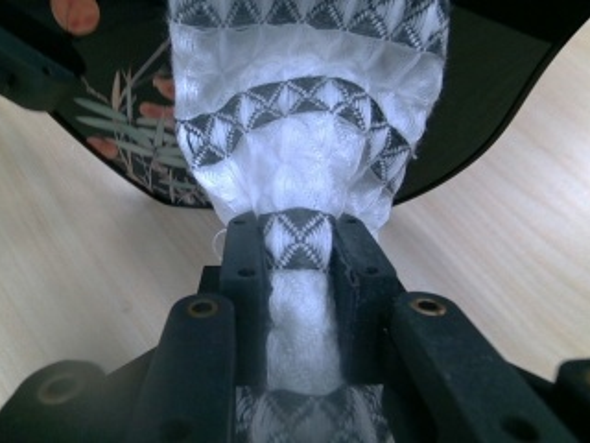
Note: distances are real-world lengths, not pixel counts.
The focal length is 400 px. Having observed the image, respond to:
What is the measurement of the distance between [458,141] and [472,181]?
0.282 ft

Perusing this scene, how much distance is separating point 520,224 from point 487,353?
0.692ft

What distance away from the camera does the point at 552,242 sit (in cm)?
24.2

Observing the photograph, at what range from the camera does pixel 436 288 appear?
22.3cm

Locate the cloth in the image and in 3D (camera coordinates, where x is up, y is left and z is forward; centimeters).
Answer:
(301, 240), at (-0.4, -0.1, 8.6)

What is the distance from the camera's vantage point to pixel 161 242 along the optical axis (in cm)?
21.0

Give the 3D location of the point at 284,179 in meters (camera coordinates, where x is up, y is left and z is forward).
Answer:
(0.009, 0.002, 0.090)

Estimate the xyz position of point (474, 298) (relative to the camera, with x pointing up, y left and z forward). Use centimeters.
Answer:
(-4.1, -9.6, 22.5)

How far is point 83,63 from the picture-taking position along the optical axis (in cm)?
13.1

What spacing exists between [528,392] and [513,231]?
0.212 m

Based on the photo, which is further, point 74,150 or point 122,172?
point 74,150

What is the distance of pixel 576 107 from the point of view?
27.8 cm

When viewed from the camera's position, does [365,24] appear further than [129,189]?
No

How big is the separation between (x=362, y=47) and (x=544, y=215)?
0.673 ft

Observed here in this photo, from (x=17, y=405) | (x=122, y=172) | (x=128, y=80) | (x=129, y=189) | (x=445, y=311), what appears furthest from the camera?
(x=129, y=189)

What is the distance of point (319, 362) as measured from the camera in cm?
8.0

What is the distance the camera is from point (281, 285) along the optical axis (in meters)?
0.083

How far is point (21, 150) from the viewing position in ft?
0.705
